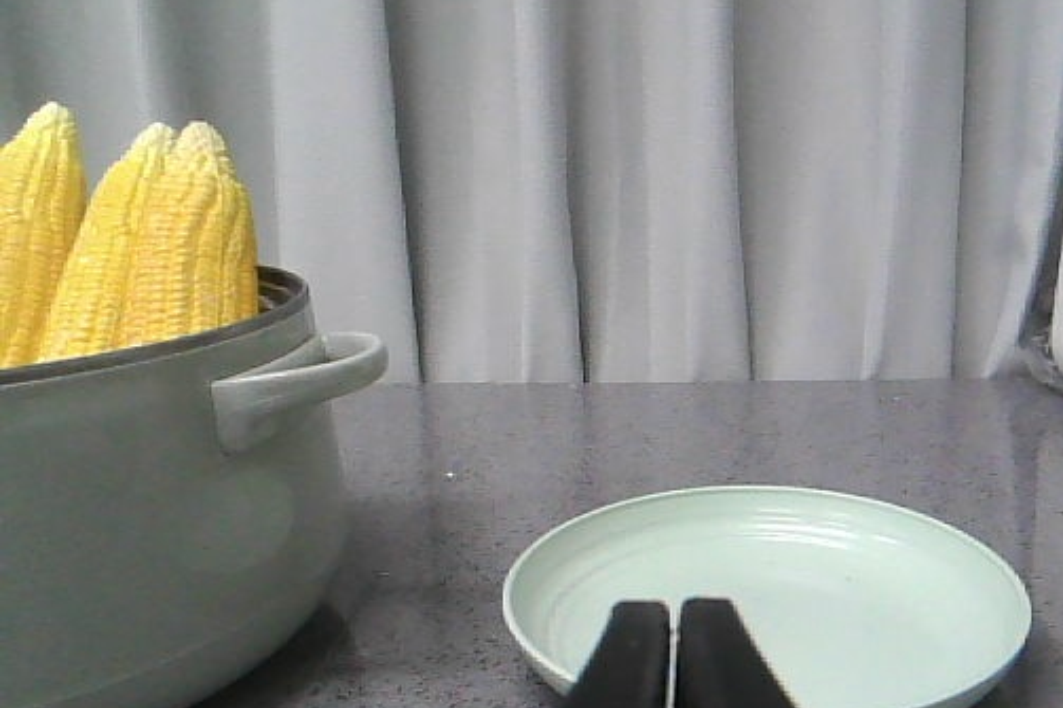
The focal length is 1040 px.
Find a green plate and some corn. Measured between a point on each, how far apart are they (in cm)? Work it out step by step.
Green plate: at (884, 618), depth ≈ 41.8 cm
Corn: at (39, 163), depth ≈ 45.6 cm
Gap across the image ≈ 40.6 cm
Depth gap = 45.6 − 41.8 = 3.8 cm
Distance = √(gap across the image² + depth gap²) = √(40.6² + 3.8²) = 40.8 cm
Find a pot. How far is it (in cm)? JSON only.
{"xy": [172, 474], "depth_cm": 32.5}
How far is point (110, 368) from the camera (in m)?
0.309
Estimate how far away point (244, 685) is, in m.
0.391
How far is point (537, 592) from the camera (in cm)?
42.0
